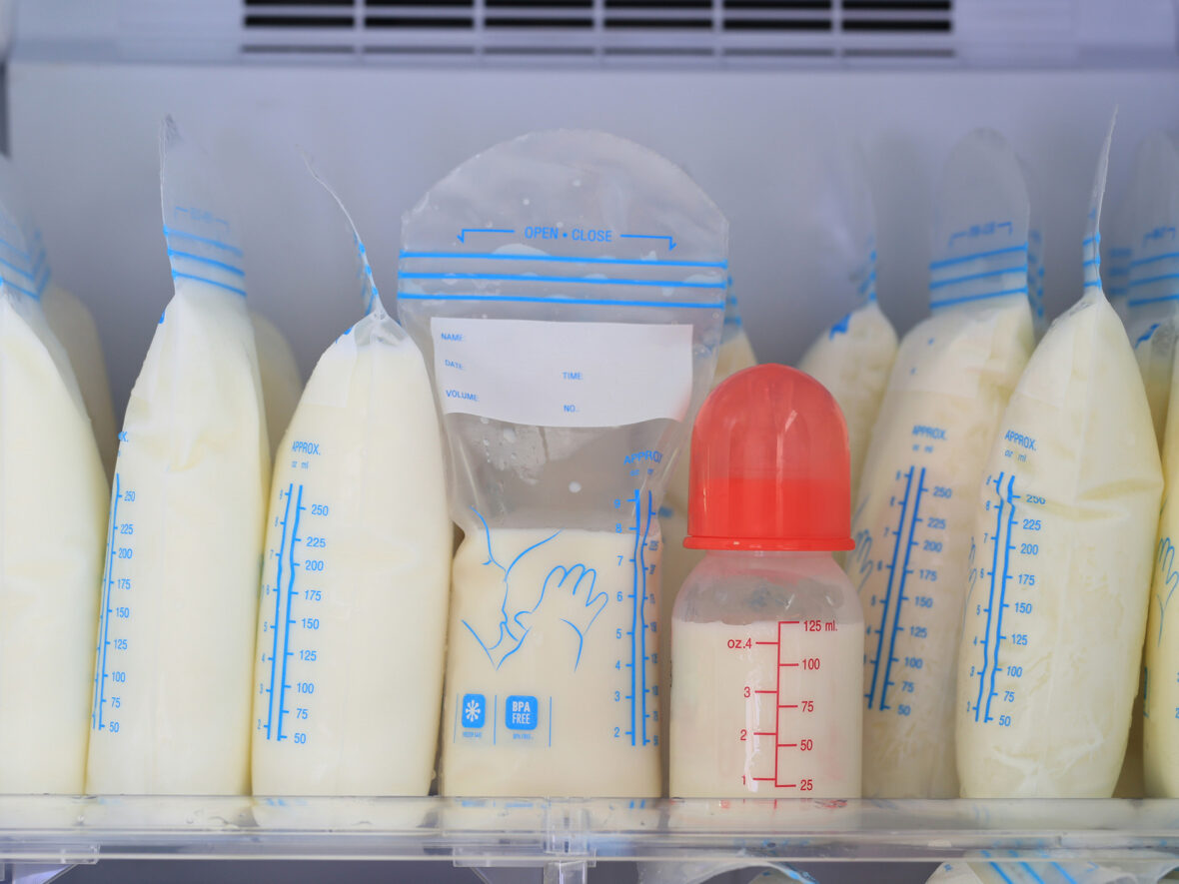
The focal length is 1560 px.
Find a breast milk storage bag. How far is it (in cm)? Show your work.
Pixel: (185, 521)
Edges: (166, 790), (204, 158)
Span in pixels = √((204 - 166)² + (790 - 158)²) = 633 px
Real span ≈ 18.4 cm
Distance from the camera = focal length · real span / span in pixels = 1560 · 18.4 / 633 = 45.3 cm
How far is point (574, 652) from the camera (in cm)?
46.0
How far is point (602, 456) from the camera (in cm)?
47.9
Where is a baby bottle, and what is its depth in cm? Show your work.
Pixel: (766, 601)
Edges: (763, 796), (770, 368)
Span in pixels = √((770 - 763)² + (796 - 368)²) = 428 px
Real span ≈ 12.1 cm
Distance from the camera = focal length · real span / span in pixels = 1560 · 12.1 / 428 = 44.1 cm
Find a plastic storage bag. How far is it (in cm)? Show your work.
Pixel: (1060, 563)
Edges: (1032, 794), (1107, 139)
Span in pixels = √((1107 - 1032)² + (794 - 139)²) = 659 px
Real span ≈ 18.9 cm
Distance from the camera = focal length · real span / span in pixels = 1560 · 18.9 / 659 = 44.7 cm
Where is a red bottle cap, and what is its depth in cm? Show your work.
Pixel: (768, 465)
Edges: (766, 548), (773, 367)
Span in pixels = √((773 - 766)² + (548 - 367)²) = 181 px
Real span ≈ 5.2 cm
Distance from the camera = focal length · real span / span in pixels = 1560 · 5.2 / 181 = 44.8 cm
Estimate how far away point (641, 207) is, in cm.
48.7
